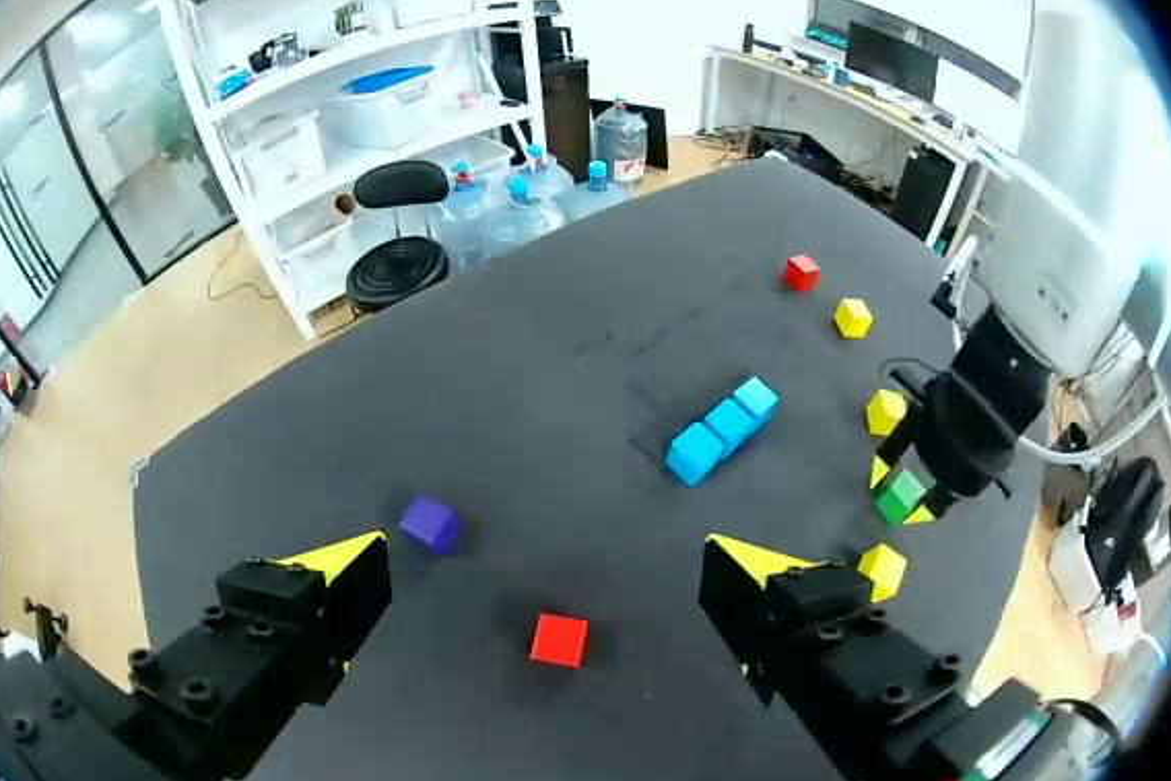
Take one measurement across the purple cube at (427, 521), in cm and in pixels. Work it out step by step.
Physical size ≈ 4.0 cm
Edges: (407, 509), (457, 539)
Apparent size = √((457 - 407)² + (539 - 509)²) = 58 px
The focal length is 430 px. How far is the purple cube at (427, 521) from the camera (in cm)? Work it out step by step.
Distance from the camera = focal length · physical size / apparent size = 430 · 4.0 / 58 = 29.7 cm
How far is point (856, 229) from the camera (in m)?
0.530
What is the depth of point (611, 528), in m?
0.296
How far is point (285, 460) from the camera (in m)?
0.345
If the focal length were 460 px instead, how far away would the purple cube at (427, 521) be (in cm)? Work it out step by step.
Distance from the camera = focal length · physical size / apparent size = 460 · 4.0 / 58 = 31.7 cm
